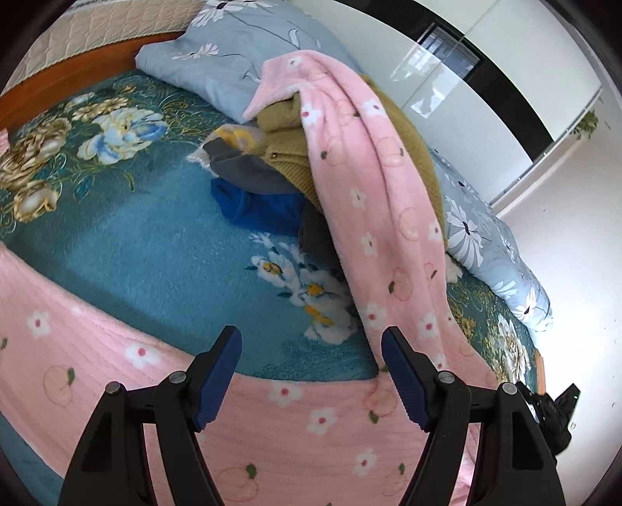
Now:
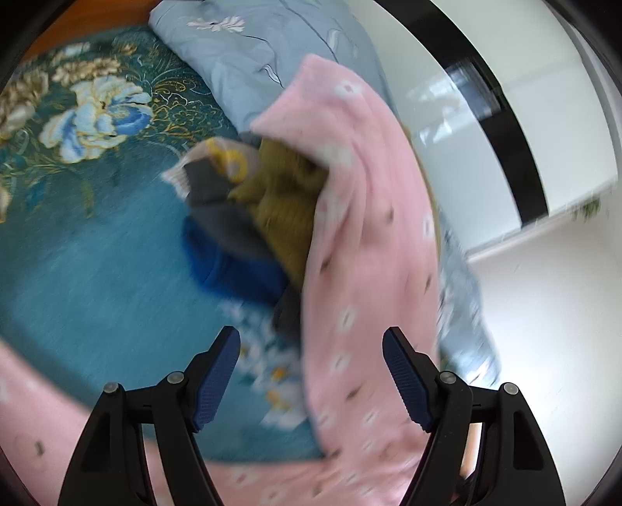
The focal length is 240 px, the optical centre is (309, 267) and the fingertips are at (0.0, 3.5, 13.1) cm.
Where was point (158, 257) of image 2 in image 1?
[193, 208]
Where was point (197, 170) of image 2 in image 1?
[213, 145]
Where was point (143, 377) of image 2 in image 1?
[185, 294]
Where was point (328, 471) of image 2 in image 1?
[385, 390]
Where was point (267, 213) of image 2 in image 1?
[272, 153]
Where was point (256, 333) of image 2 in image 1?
[287, 256]
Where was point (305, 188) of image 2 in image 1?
[294, 126]
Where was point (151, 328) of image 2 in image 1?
[192, 256]
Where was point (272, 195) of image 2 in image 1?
[274, 143]
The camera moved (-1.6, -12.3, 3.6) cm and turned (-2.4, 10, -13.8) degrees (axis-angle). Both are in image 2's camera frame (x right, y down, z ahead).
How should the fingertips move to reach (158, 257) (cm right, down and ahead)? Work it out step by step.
Same point in image 1: (193, 208)
Lens distortion: too large to triangulate
Depth ≈ 22.4 cm
Right of the camera ≈ -16.6 cm
Down from the camera ≈ -1.1 cm
From the fingertips = (right, down, depth) − fingertips = (-16.6, -1.1, 22.4) − (0.0, 3.5, 13.1) = (-16.6, -4.6, 9.3) cm
Would the fingertips close on that exact spot? no
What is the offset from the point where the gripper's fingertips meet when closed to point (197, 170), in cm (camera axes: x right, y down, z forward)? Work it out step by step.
Same point in image 1: (213, 145)
Lens distortion: too large to triangulate
Depth ≈ 25.8 cm
Right of the camera ≈ -14.0 cm
Down from the camera ≈ -12.1 cm
From the fingertips = (right, down, depth) − fingertips = (-14.0, -12.1, 25.8) − (0.0, 3.5, 13.1) = (-14.0, -15.6, 12.7) cm
Would the fingertips close on that exact spot? no
